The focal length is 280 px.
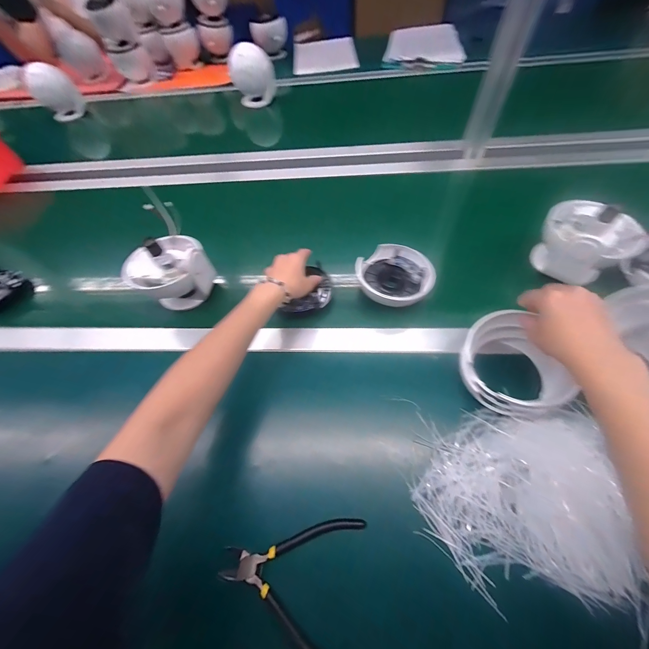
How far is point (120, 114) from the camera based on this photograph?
102.0 cm

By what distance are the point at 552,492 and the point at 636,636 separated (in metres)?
0.118

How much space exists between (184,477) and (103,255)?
3.737 feet

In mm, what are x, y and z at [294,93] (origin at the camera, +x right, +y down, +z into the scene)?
(-93, -721, 872)

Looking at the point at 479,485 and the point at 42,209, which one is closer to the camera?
the point at 479,485

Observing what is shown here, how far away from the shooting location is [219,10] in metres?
0.927

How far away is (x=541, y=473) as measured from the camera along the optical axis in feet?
1.038

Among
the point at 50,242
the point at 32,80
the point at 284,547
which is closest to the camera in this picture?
the point at 284,547

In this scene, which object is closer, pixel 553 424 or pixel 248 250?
pixel 553 424

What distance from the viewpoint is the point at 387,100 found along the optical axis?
93.7cm

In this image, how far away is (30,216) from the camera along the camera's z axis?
0.826m

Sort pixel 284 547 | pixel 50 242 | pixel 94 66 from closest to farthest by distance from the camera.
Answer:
pixel 284 547 → pixel 50 242 → pixel 94 66

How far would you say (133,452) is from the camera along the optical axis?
0.785 ft

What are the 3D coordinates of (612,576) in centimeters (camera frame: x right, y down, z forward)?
(28.2, 24.7, 27.4)

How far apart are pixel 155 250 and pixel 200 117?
1.161 metres

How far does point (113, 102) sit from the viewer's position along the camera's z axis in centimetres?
96.3

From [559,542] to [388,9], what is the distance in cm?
241.3

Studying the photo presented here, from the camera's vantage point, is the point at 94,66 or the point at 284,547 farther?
the point at 94,66

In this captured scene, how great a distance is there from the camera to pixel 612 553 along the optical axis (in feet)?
0.925

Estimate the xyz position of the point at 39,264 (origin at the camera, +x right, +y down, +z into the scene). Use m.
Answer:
(-1.022, -0.214, 1.001)

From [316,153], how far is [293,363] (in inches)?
23.28

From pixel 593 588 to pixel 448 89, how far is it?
3.996ft

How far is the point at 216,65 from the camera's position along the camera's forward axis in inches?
41.65
